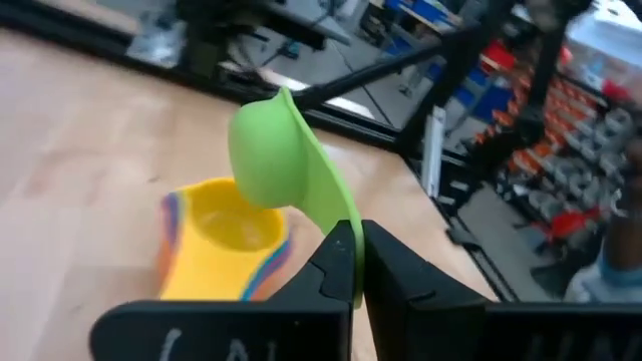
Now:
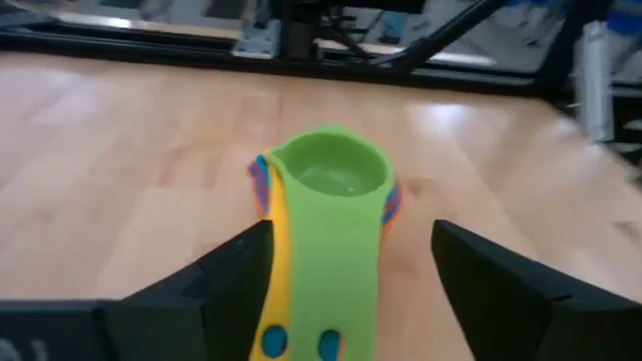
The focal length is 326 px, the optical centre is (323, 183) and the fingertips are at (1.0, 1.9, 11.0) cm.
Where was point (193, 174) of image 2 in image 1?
[70, 186]
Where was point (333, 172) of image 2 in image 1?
[237, 218]
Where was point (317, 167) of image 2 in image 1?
[222, 211]
